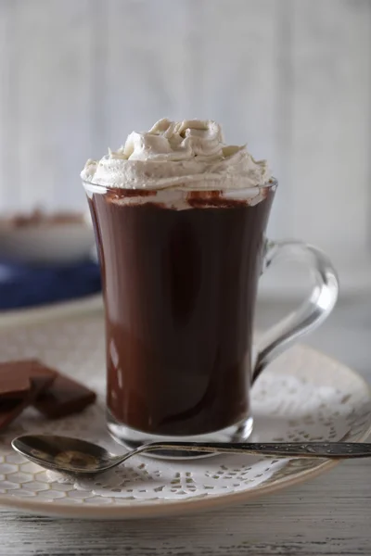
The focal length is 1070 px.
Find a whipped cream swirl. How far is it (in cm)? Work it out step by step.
Position in the image: (177, 159)
Edges: (86, 163), (264, 161)
Span in pixels = sqrt((264 - 86)^2 + (163 - 161)^2) = 178 px
Real span ≈ 6.9 cm
Distance from the camera = focal length * real span / span in pixels = 1070 * 6.9 / 178 = 41.5 cm
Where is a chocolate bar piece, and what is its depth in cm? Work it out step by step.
Position in the image: (64, 398)
Edges: (34, 406), (92, 390)
Span in pixels = sqrt((92 - 34)^2 + (406 - 390)^2) = 60 px
Real span ≈ 2.6 cm
Distance from the camera = focal length * real span / span in pixels = 1070 * 2.6 / 60 = 46.4 cm
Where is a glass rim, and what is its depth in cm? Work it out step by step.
Position in the image: (181, 190)
Edges: (83, 183), (277, 184)
Span in pixels = sqrt((277 - 83)^2 + (184 - 183)^2) = 194 px
Real span ≈ 7.8 cm
Distance from the camera = focal length * real span / span in pixels = 1070 * 7.8 / 194 = 43.0 cm
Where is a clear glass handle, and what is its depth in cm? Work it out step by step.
Position in the image: (306, 309)
Edges: (254, 380), (315, 248)
Span in pixels = sqrt((315 - 254)^2 + (380 - 248)^2) = 145 px
Real span ≈ 6.2 cm
Distance from the camera = focal length * real span / span in pixels = 1070 * 6.2 / 145 = 45.8 cm
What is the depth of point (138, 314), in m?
0.431
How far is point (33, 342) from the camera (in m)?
0.551
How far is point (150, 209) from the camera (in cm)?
41.1
